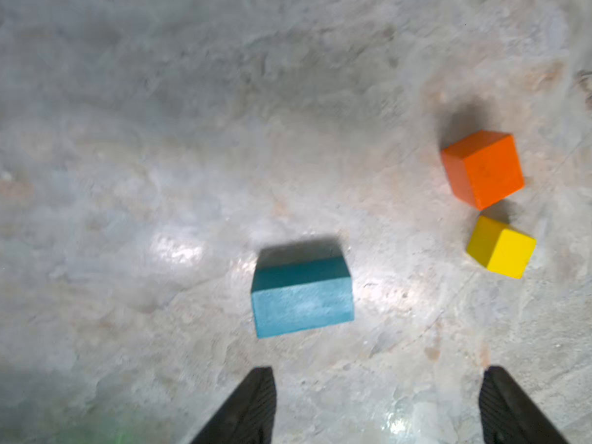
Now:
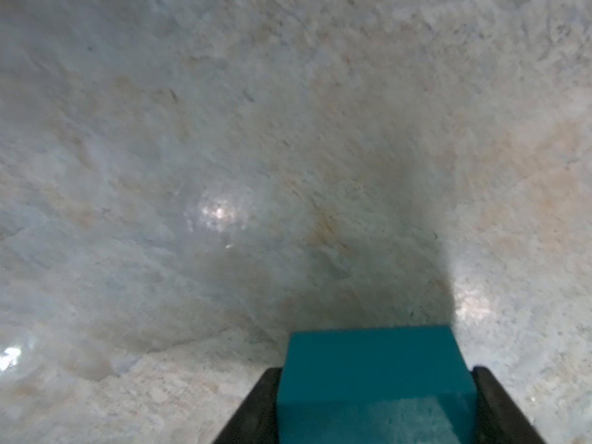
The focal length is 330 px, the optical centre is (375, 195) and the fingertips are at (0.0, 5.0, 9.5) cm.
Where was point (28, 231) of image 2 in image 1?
[113, 223]
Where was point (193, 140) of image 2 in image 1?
[207, 167]
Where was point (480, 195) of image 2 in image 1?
[358, 182]
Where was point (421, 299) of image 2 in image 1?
[336, 241]
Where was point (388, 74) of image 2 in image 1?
[304, 128]
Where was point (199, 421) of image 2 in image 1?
[212, 333]
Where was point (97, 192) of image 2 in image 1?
[154, 199]
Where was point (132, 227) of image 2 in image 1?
[173, 216]
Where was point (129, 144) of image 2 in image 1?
[173, 172]
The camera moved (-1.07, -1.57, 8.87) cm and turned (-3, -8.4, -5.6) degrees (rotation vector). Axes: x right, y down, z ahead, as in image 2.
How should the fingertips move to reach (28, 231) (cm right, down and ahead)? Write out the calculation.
Match in image 1: (113, 223)
Lens distortion: small
With the camera's turn undone = (113, 223) rotated by (3, 8.4, 5.6) degrees = (184, 183)
Shift in x = 184 − 28 = 156 px
Pixels from centre = 184 − 375 = -191 px
Depth = (focal length × move right − pixels from centre × move ahead) ÷ shift = (330 × (-1.07) − (-191) × 8.87) ÷ 156 = (-353.1 − (-1694.17)) ÷ 156 = 1341.07 ÷ 156 = 8.6 cm
Right of the camera ≈ -9.1 cm
Down from the camera ≈ 0.8 cm
From the fingertips = (right, down, depth) − fingertips = (-9.1, 0.8, 8.6) − (0.0, 5.0, 9.5) = (-9.1, -4.2, -0.9) cm
Between the fingers? no
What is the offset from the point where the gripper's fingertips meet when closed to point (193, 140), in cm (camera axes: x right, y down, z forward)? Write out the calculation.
Match in image 1: (207, 167)
Lens distortion: small
With the camera's turn undone = (207, 167) rotated by (3, 8.4, 5.6) degrees = (267, 139)
Shift in x = 267 − 193 = 74 px
Pixels from centre = 267 − 375 = -108 px
Depth = (focal length × move right − pixels from centre × move ahead) ÷ shift = (330 × (-1.07) − (-108) × 8.87) ÷ 74 = (-353.1 − (-957.96)) ÷ 74 = 604.86 ÷ 74 = 8.2 cm
Right of the camera = (x − centre x) × depth ÷ focal length = (193 − 375) × 8.2 ÷ 330 = -4.5 cm
Down from the camera = (y − centre y) × depth ÷ focal length = (140 − 195) × 8.2 ÷ 330 = -1.4 cm
From the fingertips = (right, down, depth) − fingertips = (-4.5, -1.4, 8.2) − (0.0, 5.0, 9.5) = (-4.5, -6.4, -1.3) cm
Between the fingers? no
